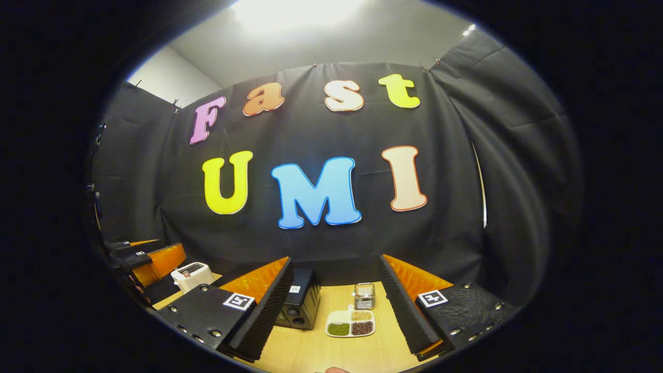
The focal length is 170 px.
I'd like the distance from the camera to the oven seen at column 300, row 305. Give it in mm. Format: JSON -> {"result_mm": 330}
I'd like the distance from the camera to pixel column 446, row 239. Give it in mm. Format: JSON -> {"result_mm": 608}
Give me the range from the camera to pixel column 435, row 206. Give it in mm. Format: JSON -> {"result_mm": 631}
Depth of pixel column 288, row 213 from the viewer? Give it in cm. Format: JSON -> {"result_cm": 65.2}
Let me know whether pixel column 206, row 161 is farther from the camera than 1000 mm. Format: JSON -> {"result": false}
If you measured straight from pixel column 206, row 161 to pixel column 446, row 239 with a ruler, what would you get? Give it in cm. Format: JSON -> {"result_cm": 125.0}
